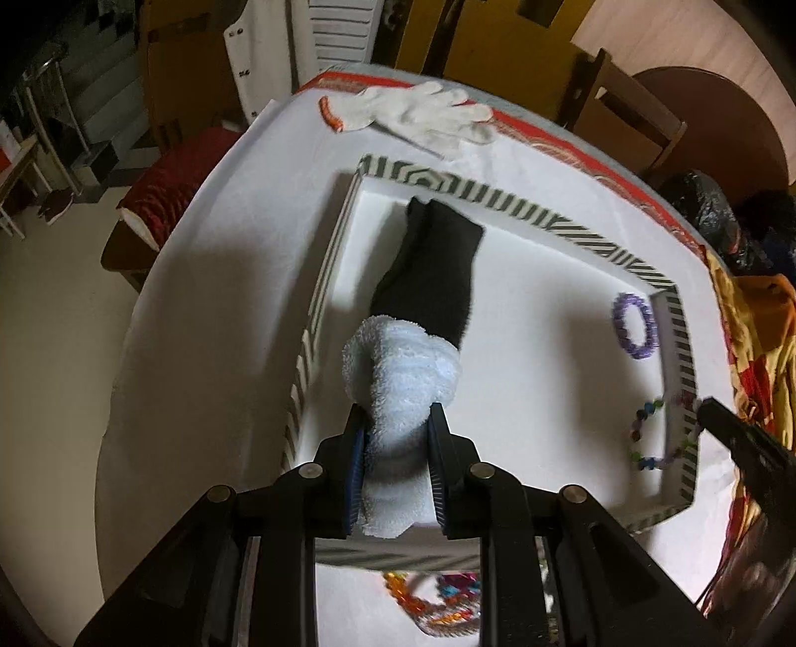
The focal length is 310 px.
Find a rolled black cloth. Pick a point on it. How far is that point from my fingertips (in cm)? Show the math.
Where the fingertips would meet: pixel (398, 413), depth ≈ 13.1 cm
Rolled black cloth: pixel (433, 269), depth ≈ 16.1 cm
Forward = object depth - fingertip depth = 16.1 - 13.1 = 3.0 cm
Right of the fingertips ≈ 1.9 cm
Down from the fingertips ≈ -7.0 cm
Straight-line distance = √(forward² + right² + down²) = √(3.0² + 1.9² + (-7.0)²) = 7.8 cm
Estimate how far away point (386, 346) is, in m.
0.11
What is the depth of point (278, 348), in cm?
16.0
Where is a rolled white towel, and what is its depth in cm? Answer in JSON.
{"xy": [403, 377], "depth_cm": 10.7}
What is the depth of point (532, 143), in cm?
30.1
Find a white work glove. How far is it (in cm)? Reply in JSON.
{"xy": [417, 111], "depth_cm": 25.2}
